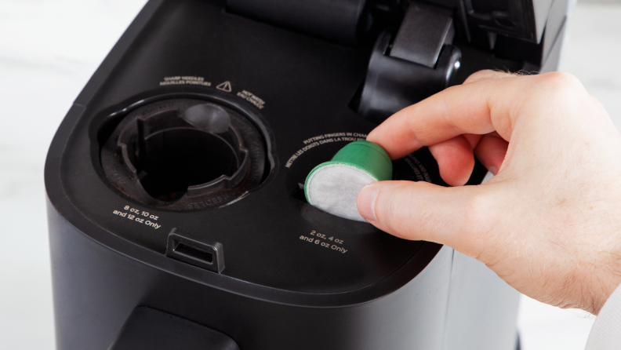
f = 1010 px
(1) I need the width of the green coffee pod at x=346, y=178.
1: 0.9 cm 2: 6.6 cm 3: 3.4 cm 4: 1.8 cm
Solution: 3: 3.4 cm
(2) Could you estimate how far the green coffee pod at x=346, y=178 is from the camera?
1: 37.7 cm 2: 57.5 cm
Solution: 1: 37.7 cm
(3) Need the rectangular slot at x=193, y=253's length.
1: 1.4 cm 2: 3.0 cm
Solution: 1: 1.4 cm
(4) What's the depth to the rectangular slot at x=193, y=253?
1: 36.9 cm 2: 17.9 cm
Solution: 1: 36.9 cm
